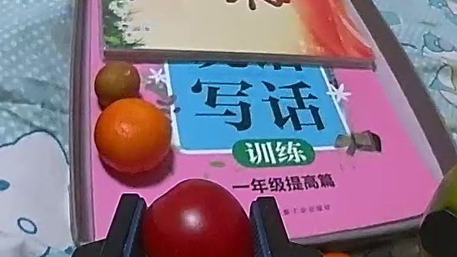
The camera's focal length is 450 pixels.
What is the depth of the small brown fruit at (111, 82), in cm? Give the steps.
Physical size ~ 2.5 cm
Edges: (94, 89), (138, 74)
Size in pixels = sqrt((138 - 94)**2 + (89 - 74)**2) = 46 px
Distance from the camera = focal length * physical size / size in pixels = 450 * 2.5 / 46 = 24.5 cm
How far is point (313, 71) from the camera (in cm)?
30.8
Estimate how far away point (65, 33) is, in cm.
27.5
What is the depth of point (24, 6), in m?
0.28
